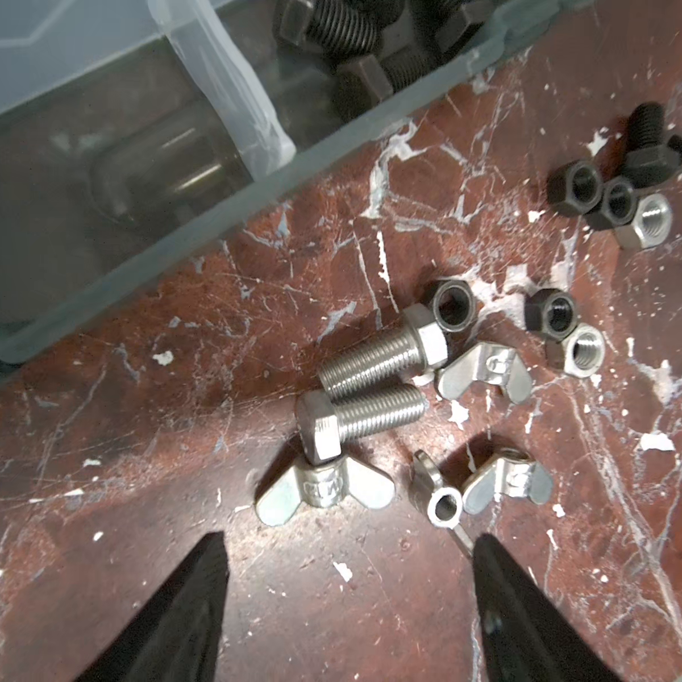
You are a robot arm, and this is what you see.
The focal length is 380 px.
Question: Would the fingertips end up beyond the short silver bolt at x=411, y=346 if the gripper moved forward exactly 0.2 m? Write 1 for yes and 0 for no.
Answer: 1

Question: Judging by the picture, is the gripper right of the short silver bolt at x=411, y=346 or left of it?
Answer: Left

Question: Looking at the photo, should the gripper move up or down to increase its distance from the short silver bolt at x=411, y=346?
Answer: Down

